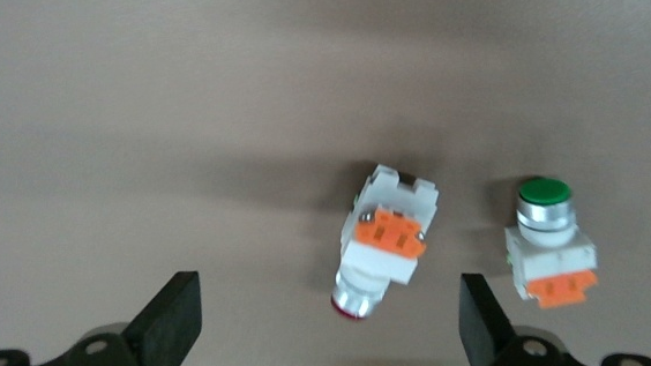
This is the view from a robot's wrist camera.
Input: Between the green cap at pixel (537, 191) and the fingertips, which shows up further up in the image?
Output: The green cap at pixel (537, 191).
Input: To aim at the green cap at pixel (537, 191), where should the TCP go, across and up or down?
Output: 10.3 cm to the right, then 2.4 cm up.
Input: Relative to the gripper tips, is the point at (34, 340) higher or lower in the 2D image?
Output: Lower.
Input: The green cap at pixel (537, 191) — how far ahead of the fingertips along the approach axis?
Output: 7.0 cm.
